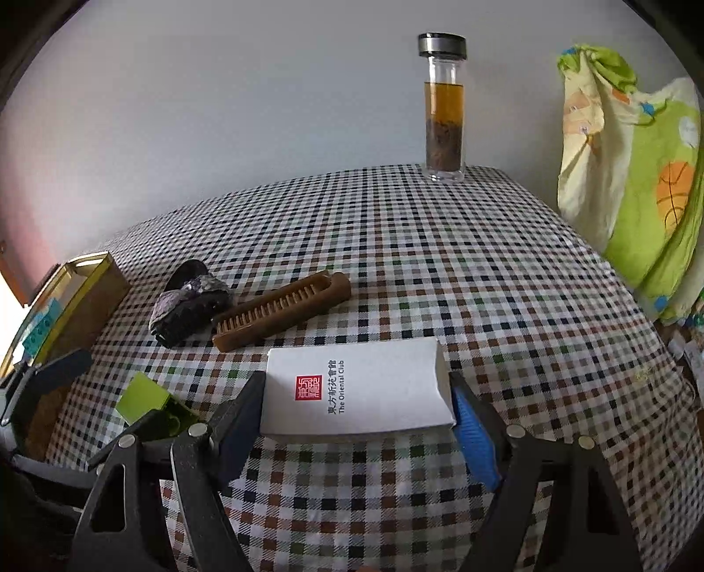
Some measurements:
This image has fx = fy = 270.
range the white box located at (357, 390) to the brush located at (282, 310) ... 8.7 centimetres
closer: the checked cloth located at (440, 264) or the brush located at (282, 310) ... the brush
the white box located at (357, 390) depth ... 9.9 centimetres
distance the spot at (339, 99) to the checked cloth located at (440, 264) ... 29.0 centimetres
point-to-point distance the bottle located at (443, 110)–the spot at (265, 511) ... 41.1 centimetres
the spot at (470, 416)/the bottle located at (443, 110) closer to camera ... the spot at (470, 416)
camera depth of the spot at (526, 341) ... 14.6 centimetres
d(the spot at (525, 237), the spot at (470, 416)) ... 22.1 centimetres
